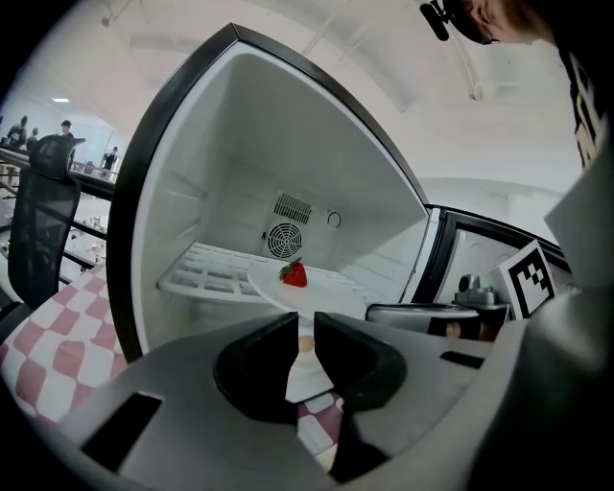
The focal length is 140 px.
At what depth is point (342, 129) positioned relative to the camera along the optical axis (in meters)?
0.12

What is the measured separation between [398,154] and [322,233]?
25.5 cm

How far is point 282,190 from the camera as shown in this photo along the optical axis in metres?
0.30

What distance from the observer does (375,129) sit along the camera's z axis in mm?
120

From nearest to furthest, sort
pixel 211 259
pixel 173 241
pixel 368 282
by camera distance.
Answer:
1. pixel 173 241
2. pixel 211 259
3. pixel 368 282

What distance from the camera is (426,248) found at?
231 millimetres

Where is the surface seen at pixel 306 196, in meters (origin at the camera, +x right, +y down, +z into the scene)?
(0.001, -0.110, 0.327)

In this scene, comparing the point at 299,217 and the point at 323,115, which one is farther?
the point at 299,217

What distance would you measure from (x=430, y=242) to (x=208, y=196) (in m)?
0.41

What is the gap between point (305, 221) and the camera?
13.47 inches

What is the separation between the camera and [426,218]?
24.1 cm

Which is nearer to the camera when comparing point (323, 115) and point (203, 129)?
point (203, 129)

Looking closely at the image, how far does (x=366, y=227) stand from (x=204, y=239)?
363 millimetres

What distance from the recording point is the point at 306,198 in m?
0.33

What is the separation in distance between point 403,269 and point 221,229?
0.37 meters

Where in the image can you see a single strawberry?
[295,273]

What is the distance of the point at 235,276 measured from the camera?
0.535ft

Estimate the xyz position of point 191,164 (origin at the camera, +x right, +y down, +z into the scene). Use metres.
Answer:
(-0.097, -0.067, 0.095)
